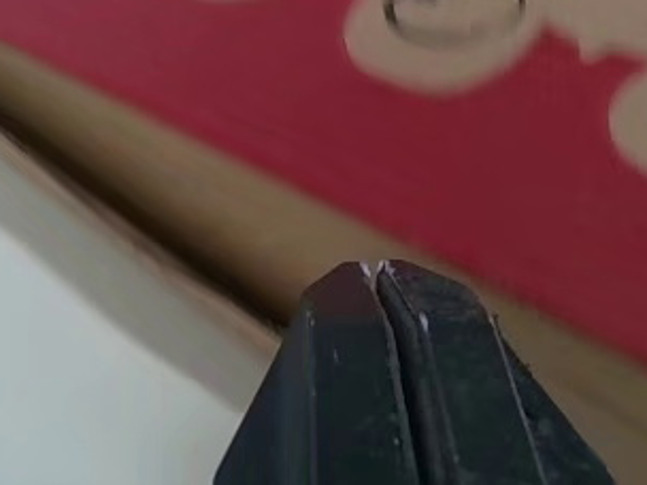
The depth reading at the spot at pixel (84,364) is sixteen centimetres.
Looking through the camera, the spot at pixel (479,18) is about fourteen centimetres away.
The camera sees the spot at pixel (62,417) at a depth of fifteen centimetres.
